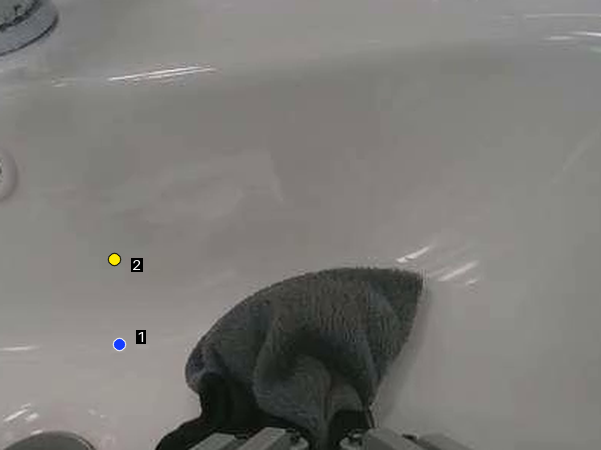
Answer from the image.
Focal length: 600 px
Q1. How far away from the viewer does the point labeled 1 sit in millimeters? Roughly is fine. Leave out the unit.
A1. 247

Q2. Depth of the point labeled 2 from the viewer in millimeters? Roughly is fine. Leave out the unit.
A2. 247

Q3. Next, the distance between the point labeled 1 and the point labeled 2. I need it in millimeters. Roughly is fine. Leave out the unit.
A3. 36

